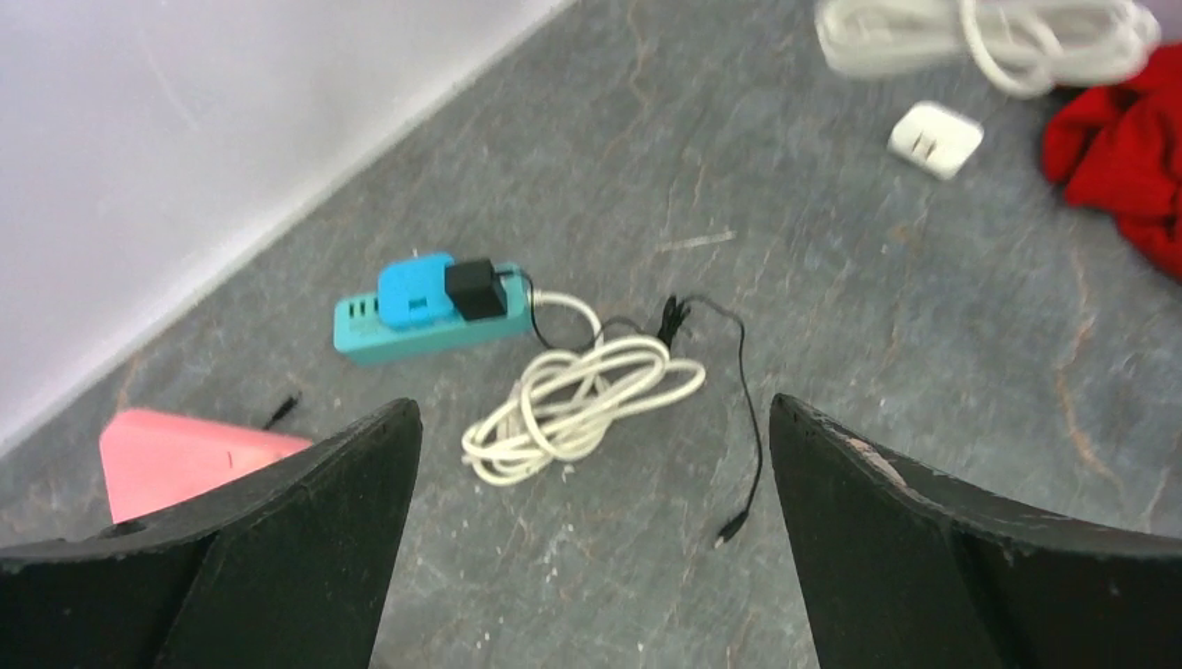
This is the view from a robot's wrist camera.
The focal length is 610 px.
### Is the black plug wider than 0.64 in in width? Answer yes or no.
yes

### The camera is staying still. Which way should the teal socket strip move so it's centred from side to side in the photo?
right

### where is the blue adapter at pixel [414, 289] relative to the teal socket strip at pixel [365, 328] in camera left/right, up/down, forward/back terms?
right: 1.7 in / up: 1.2 in / back: 0.4 in

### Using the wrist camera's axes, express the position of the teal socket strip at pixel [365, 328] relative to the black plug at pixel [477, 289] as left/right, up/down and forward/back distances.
left: 4.0 in / down: 1.1 in / forward: 2.0 in

